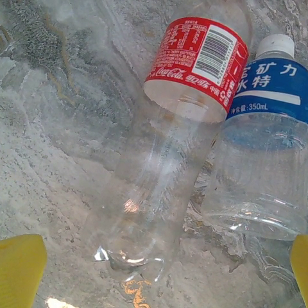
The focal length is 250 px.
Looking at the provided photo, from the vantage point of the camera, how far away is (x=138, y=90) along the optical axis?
0.667ft

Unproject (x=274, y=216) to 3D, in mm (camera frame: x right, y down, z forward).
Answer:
(68, 35, 139)

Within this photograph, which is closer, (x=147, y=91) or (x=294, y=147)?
(x=294, y=147)

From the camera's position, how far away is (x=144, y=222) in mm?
199

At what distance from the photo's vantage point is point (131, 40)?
0.669 ft

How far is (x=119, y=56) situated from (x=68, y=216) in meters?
0.129

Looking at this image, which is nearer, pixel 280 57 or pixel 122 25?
pixel 280 57

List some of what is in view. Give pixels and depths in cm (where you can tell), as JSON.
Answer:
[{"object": "clear red-labelled bottle", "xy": [170, 128]}, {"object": "blue-labelled bottle", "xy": [264, 147], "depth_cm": 15.5}]

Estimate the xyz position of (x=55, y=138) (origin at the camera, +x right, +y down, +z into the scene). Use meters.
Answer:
(-0.073, -0.012, 0.189)

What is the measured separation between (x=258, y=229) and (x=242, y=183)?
3.2 centimetres

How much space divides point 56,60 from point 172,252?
175 mm

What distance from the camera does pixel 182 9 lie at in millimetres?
214

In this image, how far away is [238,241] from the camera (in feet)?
0.706

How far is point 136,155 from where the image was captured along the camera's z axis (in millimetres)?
201

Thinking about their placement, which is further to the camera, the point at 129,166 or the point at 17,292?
the point at 129,166

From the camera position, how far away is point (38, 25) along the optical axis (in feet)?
0.623

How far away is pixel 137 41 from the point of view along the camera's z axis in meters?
0.205

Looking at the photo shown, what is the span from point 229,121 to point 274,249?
13.2 cm
